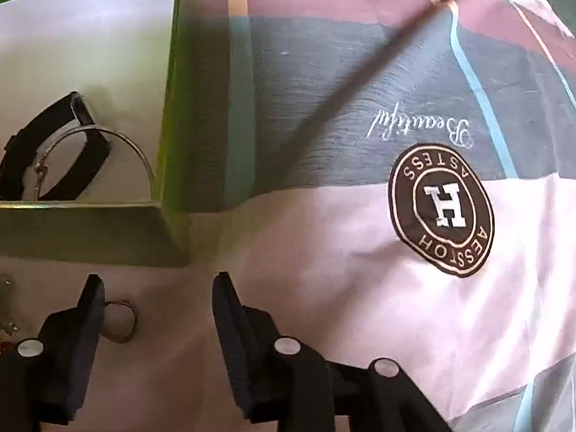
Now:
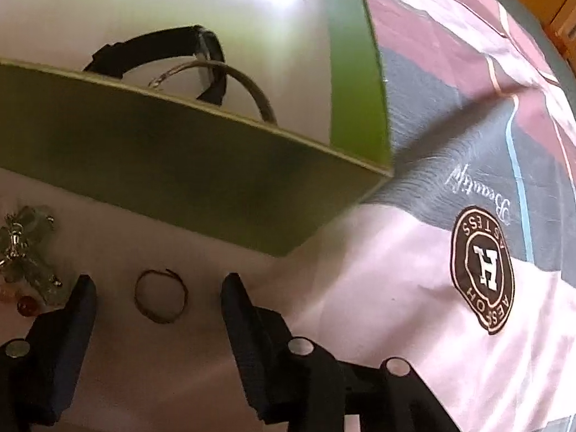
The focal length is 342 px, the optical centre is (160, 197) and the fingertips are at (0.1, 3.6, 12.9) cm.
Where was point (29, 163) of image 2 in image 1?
out of view
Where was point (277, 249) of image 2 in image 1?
[175, 263]
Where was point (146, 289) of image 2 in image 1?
[107, 317]
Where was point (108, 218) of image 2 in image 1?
[47, 271]
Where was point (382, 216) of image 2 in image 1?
[284, 199]
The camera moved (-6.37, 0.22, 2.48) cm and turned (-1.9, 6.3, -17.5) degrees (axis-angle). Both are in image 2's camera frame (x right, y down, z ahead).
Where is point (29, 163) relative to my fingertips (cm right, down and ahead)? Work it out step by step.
Match in image 1: out of view, so can't triangulate
Depth ≈ 12.7 cm
Right of the camera ≈ -5.2 cm
Down from the camera ≈ -1.3 cm
Offset = (right, down, depth) − fingertips = (-5.2, -1.3, 12.7) − (0.1, 3.6, 12.9) = (-5.3, -4.9, -0.2) cm
Is that point where the fingertips would close? no
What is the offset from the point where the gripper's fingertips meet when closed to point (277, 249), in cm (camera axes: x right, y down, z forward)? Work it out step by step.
Match in image 1: (175, 263)
Lens distortion: small
Corrected for the turn = (175, 263) rotated by (1.9, -6.3, 17.5) degrees = (119, 247)
Parallax in x = 119 − 277 = -158 px
Pixels from centre = 119 − 160 = -41 px
Depth = (focal length × move right − pixels from centre × move ahead) / parallax = (342 × (-6.37) − (-41) × 2.48) / (-158) = (-2178.54 − (-101.68)) / (-158) = -2076.86 / (-158) = 13.1 cm
Right of the camera ≈ 4.8 cm
Down from the camera ≈ 2.1 cm
Offset = (right, down, depth) − fingertips = (4.8, 2.1, 13.1) − (0.1, 3.6, 12.9) = (4.7, -1.5, 0.2) cm
Is that point where the fingertips would close? maybe
